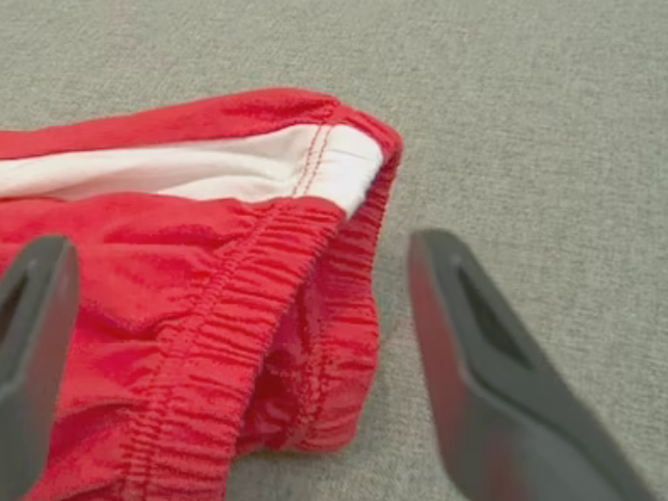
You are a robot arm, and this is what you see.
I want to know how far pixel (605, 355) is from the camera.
~21.7 centimetres
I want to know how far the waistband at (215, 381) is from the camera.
~15.5 centimetres
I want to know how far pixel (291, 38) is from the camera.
~32.8 centimetres
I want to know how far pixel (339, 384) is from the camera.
~18.6 centimetres
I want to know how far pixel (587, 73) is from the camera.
~30.0 centimetres
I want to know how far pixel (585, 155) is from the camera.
~26.8 centimetres
